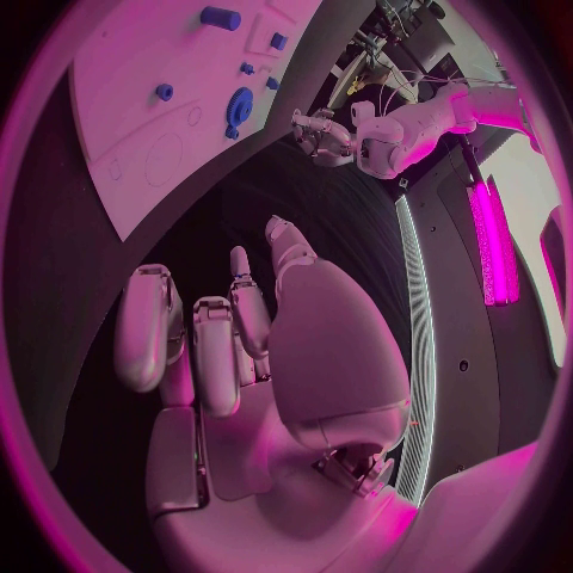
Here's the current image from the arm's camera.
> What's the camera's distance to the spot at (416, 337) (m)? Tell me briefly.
1.08 m.
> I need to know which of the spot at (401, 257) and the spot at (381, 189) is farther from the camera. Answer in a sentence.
The spot at (381, 189) is the more distant one.
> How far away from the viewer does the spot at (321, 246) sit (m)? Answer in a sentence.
The spot at (321, 246) sits about 0.91 m away.
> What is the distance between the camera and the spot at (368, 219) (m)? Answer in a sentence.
That's 1.40 m.
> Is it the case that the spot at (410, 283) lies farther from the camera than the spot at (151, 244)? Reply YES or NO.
YES.
